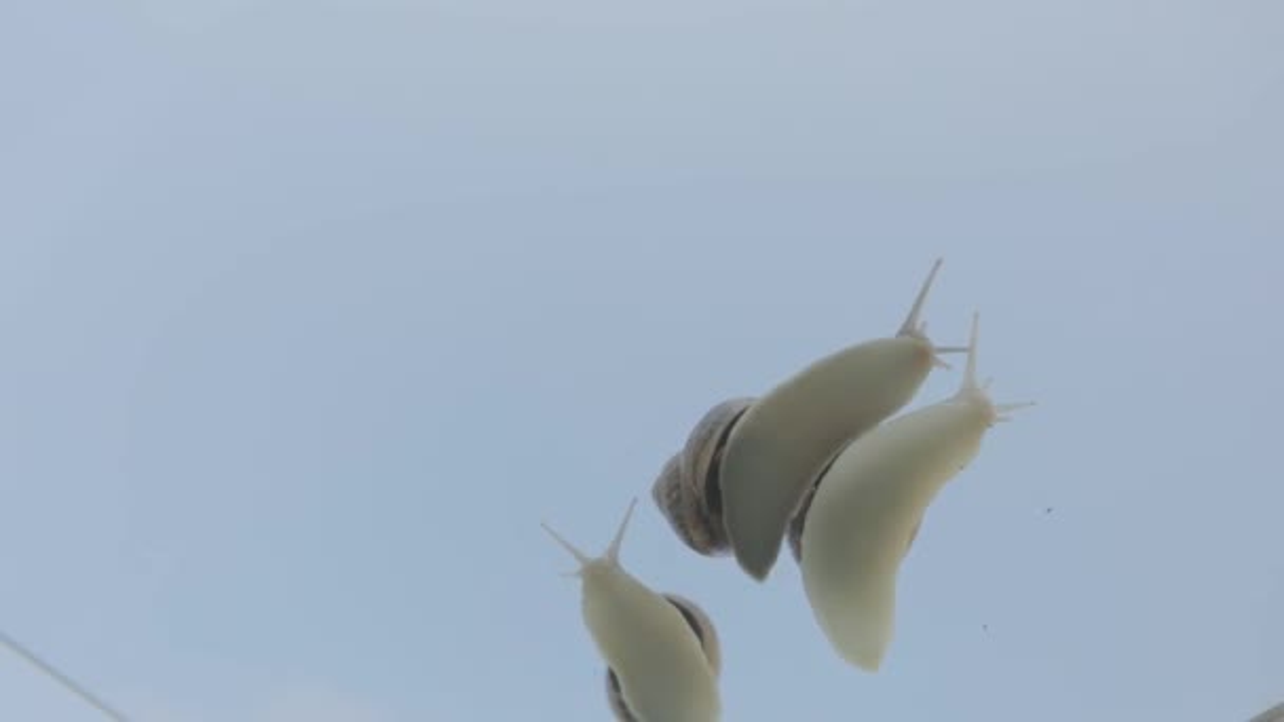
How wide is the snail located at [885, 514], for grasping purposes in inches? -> I'd estimate 0.7 inches.
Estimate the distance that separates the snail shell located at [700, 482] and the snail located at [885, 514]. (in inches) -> Close to 1.5 inches.
